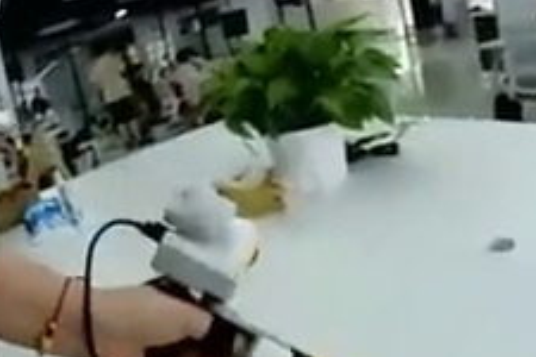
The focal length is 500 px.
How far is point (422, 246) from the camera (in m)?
0.674
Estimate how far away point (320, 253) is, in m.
0.720
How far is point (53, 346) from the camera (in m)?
0.303
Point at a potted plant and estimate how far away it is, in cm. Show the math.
Location: (306, 84)
Opposite edges: (267, 137), (375, 29)
Apparent span = √((375 − 267)² + (137 − 29)²) = 153 px
Physical span ≈ 28.8 cm
Distance = focal length × physical span ÷ apparent span = 500 × 28.8 ÷ 153 = 94.1 cm
